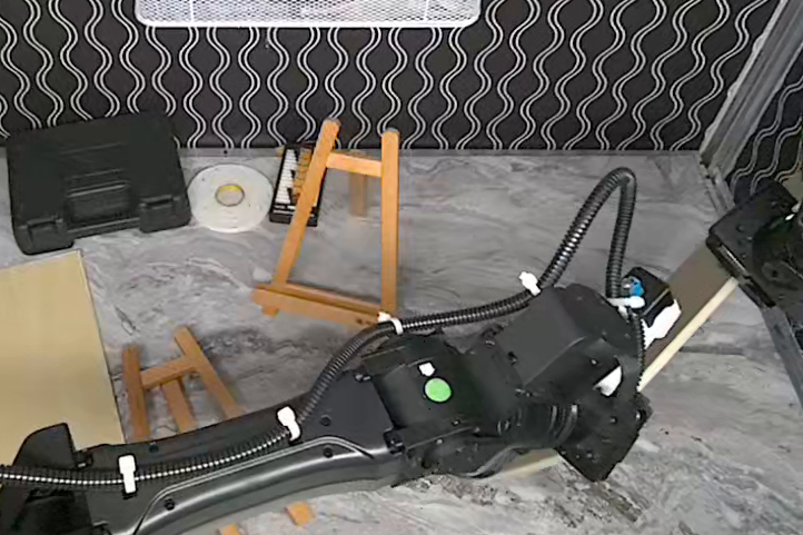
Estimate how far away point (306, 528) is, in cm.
88.4
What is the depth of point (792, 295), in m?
0.637
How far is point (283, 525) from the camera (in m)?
0.883
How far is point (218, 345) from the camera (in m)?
1.027
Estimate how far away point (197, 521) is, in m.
0.457
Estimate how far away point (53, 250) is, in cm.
110.8
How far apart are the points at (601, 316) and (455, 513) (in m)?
0.458
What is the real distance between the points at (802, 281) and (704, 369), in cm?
45.4
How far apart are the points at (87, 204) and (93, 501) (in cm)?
70.6
